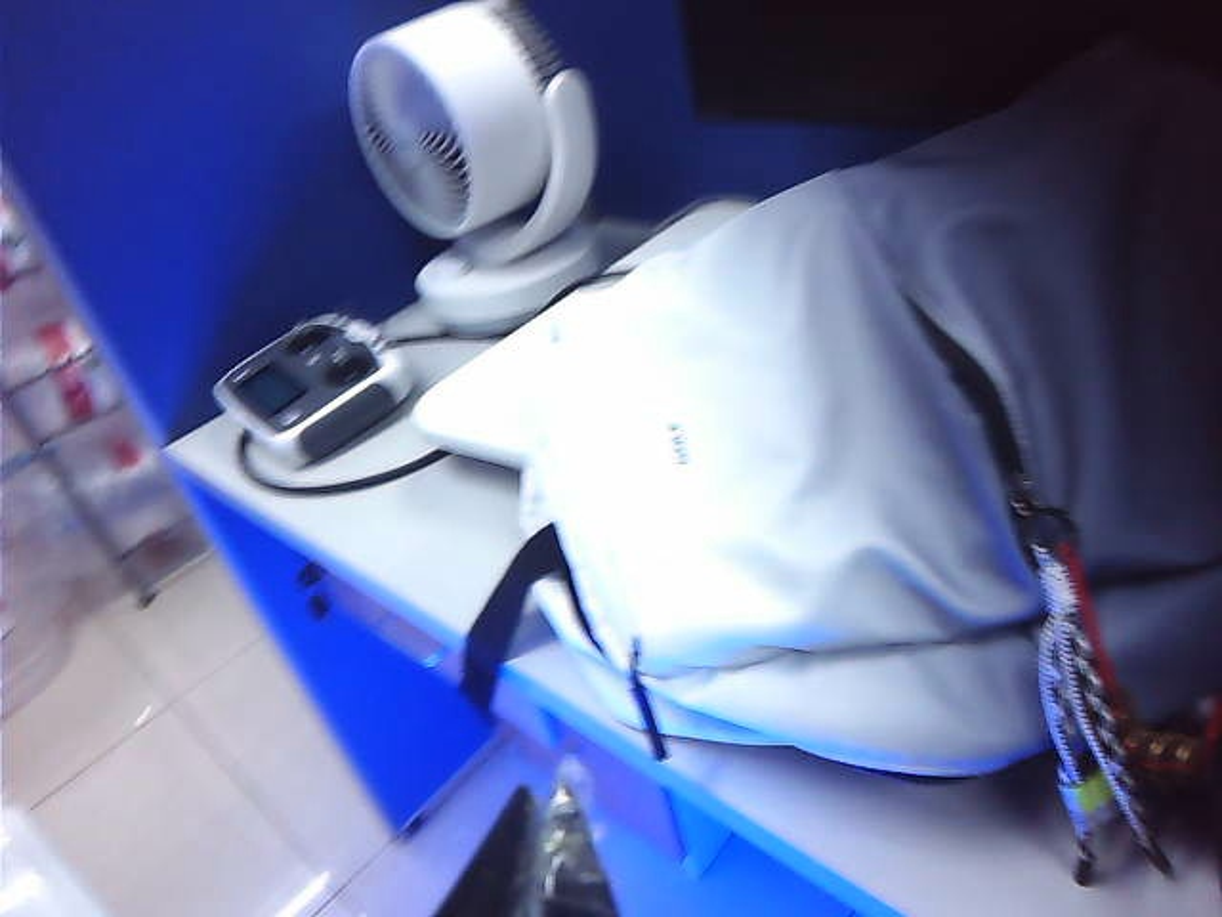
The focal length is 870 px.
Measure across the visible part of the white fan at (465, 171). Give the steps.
Real size ≈ 23.8 cm
Edge pixels: (392, 200), (593, 122)
Size in pixels = √((593 - 392)² + (200 - 122)²) = 216 px
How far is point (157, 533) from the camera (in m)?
1.828
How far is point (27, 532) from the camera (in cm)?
167.3
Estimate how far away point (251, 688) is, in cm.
156.9
